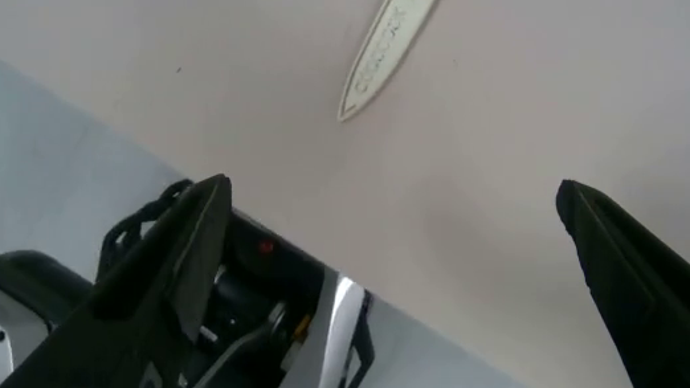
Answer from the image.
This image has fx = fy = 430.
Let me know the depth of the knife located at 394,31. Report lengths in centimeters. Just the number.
27.9

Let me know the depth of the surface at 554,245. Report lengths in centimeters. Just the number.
25.7

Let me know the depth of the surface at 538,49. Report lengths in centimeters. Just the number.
26.6

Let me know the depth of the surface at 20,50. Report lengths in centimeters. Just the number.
32.5

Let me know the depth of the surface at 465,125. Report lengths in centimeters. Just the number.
27.1

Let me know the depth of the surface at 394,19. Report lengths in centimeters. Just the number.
28.0

